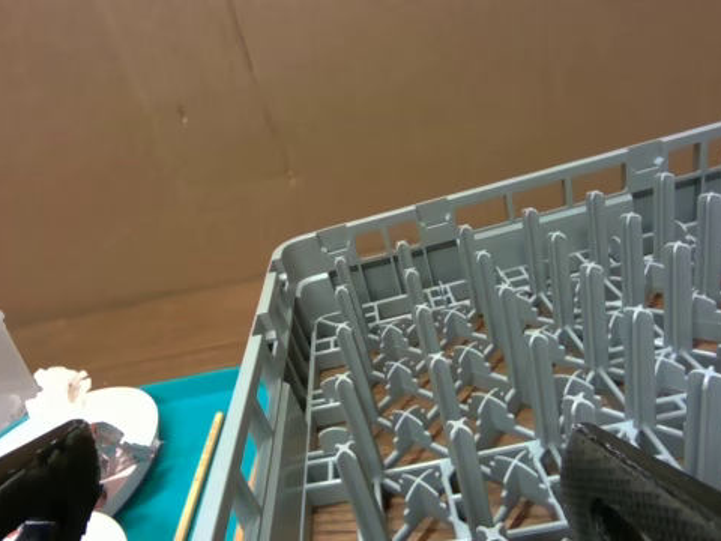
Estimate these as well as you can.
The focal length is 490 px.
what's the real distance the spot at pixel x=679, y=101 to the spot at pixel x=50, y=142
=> Approximately 29.7 in
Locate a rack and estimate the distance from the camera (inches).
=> x=543, y=374, 10.7 in
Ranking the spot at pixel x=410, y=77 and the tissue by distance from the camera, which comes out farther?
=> The spot at pixel x=410, y=77
